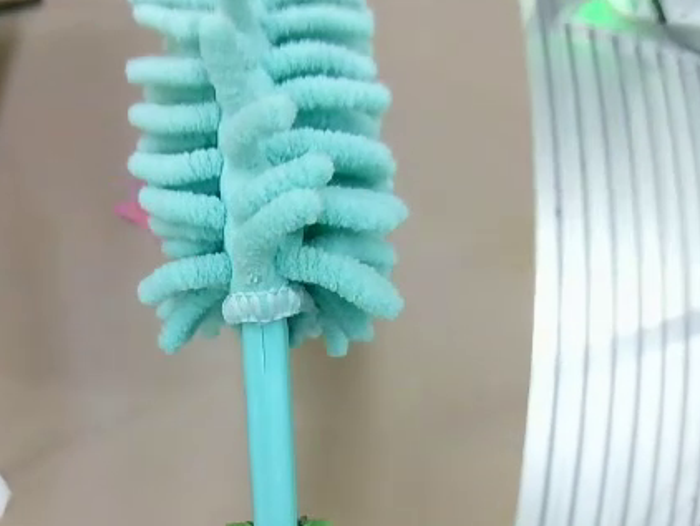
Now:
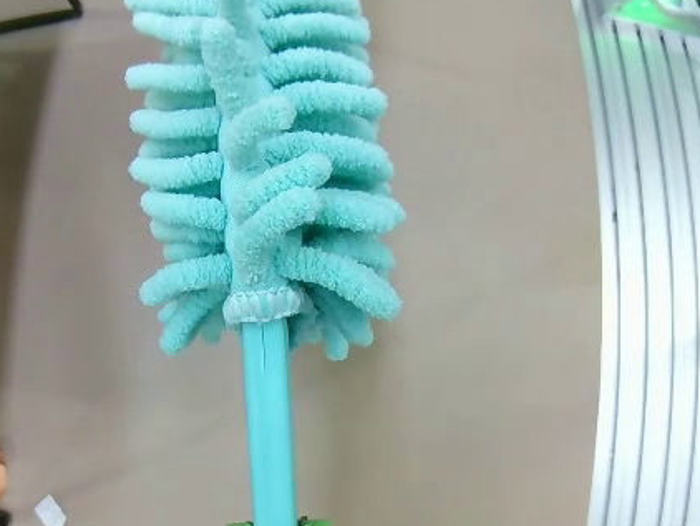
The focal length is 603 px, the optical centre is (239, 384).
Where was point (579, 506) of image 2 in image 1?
[510, 490]
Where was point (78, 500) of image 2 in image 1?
[23, 476]
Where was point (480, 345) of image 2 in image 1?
[412, 332]
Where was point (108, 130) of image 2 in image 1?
[62, 118]
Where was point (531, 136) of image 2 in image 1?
[471, 132]
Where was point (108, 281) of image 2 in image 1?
[56, 263]
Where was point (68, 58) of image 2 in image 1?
[28, 48]
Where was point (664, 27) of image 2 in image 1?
[617, 30]
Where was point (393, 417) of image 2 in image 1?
[326, 399]
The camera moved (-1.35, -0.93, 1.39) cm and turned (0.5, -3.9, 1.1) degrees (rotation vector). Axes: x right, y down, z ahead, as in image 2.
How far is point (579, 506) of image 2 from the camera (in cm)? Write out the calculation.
Same point in image 1: (510, 490)
Lens distortion: too large to triangulate
Depth by eye: about 33.9 cm
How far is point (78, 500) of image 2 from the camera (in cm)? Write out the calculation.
Same point in image 1: (23, 476)
Lens distortion: too large to triangulate
Depth by eye: about 40.1 cm
